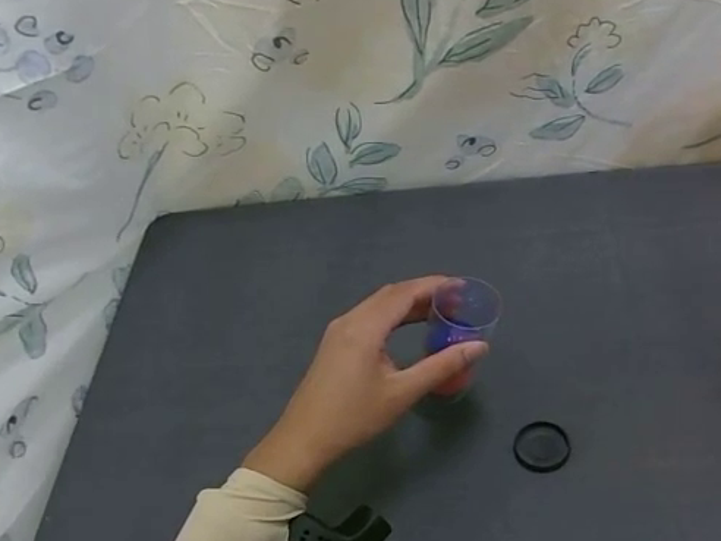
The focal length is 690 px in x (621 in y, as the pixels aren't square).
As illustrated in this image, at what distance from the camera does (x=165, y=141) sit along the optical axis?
69.5 centimetres

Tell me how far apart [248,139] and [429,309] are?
1.079 feet

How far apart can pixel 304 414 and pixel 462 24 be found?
369 millimetres

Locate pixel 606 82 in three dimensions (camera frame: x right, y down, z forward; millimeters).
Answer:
(230, -197, 626)

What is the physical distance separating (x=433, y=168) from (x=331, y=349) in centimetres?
35.2

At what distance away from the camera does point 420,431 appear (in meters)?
0.554

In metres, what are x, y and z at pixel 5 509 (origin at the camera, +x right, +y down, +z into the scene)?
(-0.258, 0.197, 0.559)

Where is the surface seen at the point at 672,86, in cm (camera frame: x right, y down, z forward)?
(29.4, -19.5, 62.0)

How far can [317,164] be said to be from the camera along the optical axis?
0.740 m

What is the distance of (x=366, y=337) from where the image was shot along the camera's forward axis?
0.434 metres

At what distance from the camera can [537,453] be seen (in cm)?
51.9

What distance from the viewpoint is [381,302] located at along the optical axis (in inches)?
17.78

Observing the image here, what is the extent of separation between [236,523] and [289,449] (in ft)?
0.172

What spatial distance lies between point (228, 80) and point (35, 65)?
152mm

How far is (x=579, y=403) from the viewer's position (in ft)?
1.770

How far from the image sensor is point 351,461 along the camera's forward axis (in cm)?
54.8

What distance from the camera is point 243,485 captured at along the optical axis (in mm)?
420
